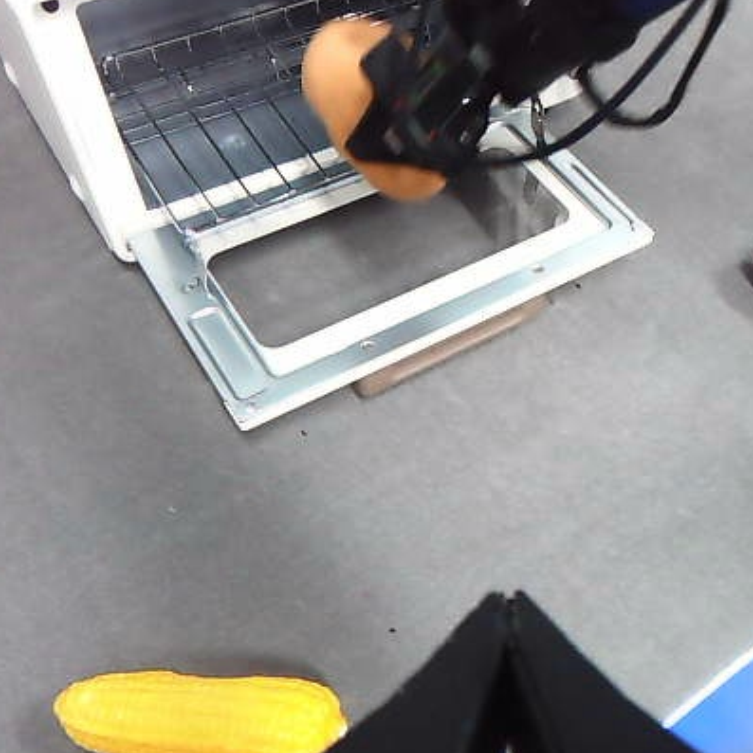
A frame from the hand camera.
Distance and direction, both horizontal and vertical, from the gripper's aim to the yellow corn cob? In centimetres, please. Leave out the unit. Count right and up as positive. (-11.8, -18.7)
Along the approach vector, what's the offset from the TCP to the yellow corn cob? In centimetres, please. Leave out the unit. 22.1
